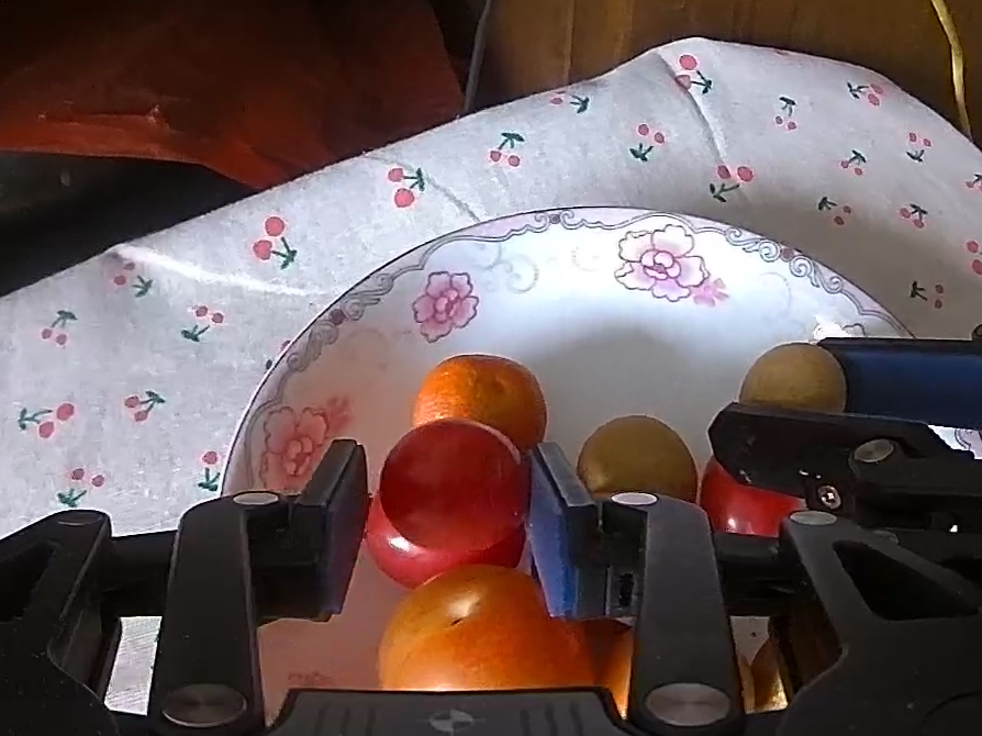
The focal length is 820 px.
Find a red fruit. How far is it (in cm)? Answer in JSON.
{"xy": [412, 565], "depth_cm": 14.5}
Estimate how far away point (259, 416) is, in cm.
18.1
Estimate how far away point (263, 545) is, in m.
0.101
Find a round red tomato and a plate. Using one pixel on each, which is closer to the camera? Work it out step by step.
Round red tomato: pixel (455, 475), depth ≈ 13.7 cm
Plate: pixel (632, 311), depth ≈ 22.3 cm
Compare the depths: 13.7 < 22.3
Closer to the camera: round red tomato
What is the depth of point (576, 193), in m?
0.263
